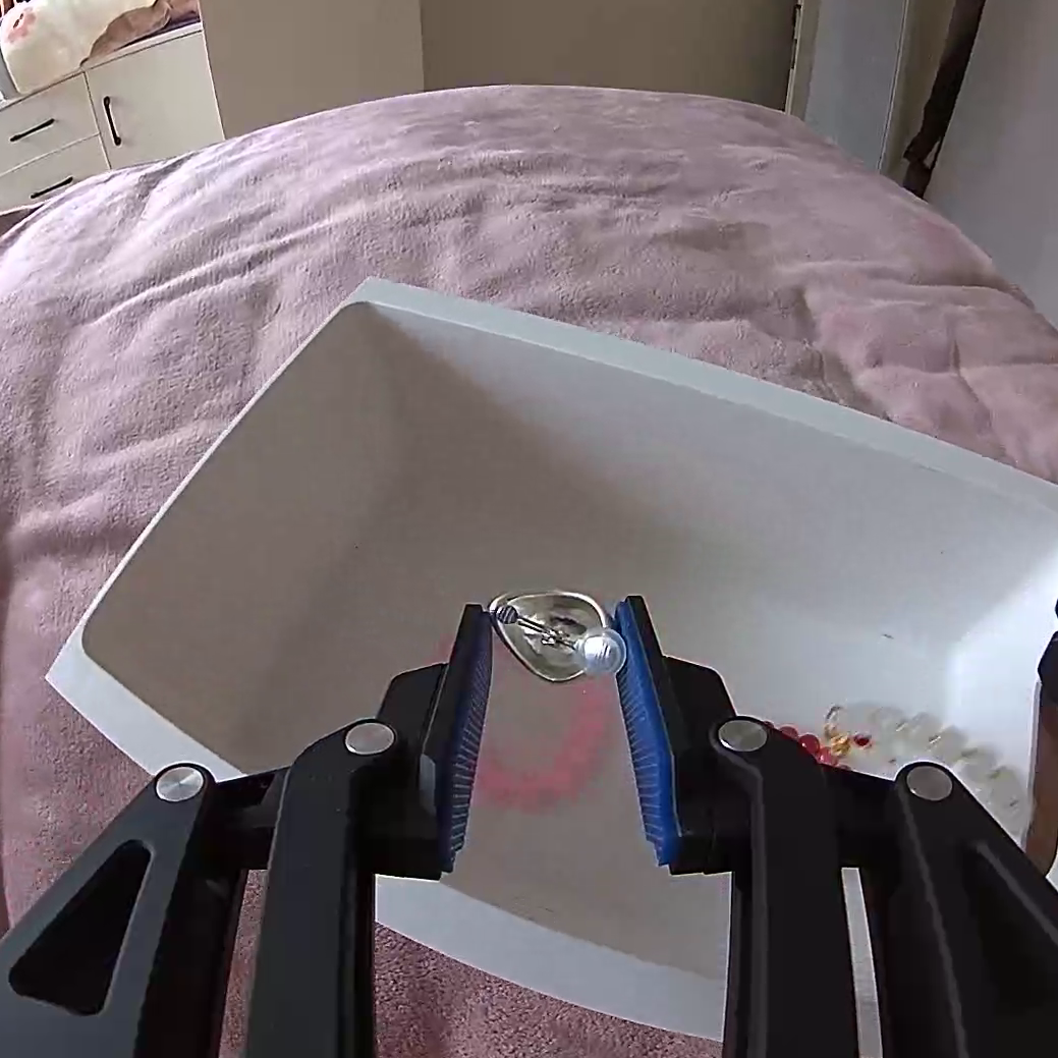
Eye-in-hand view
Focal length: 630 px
[request] open gripper how much for the silver earring @ (554,646)? Report lengths in inches.
[reply] 0.8
[request] Which of the silver earring @ (554,646) and the pink bed @ (30,425) is the camera farther from?
[reply] pink bed
[request] In this picture, how far from the camera is the white tray @ (641,384)? Report lengths in inches.
[reply] 7.8
[request] Judging from the image, how far is the pink bed @ (30,425) from the silver earring @ (554,646)? Report lengths in inches.
[reply] 14.1
